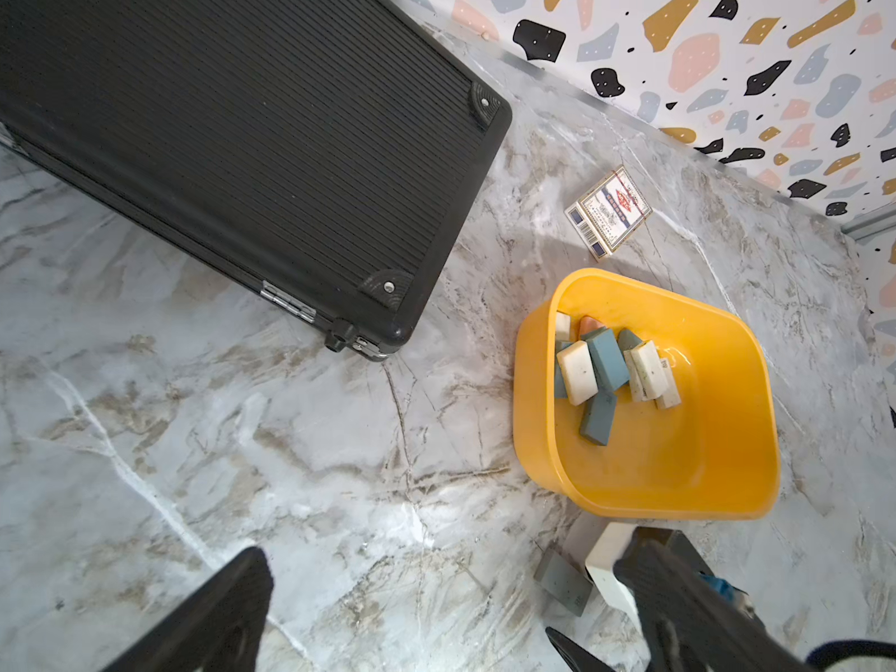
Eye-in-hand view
[request] What is the remaining forward travel for the fingers to reach the shallow yellow plastic storage box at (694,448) (centimeters)?
[reply] The along-axis distance from the fingertips to the shallow yellow plastic storage box works out to 22.7 cm.
[request] What is the remaining forward travel for the fingers to reach the big black ribbed case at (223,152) (centimeters)?
[reply] The along-axis distance from the fingertips to the big black ribbed case works out to 15.8 cm.
[request] What is the remaining forward travel for the fingers to reach the small printed card pack (centimeters)?
[reply] The along-axis distance from the fingertips to the small printed card pack works out to 32.2 cm.
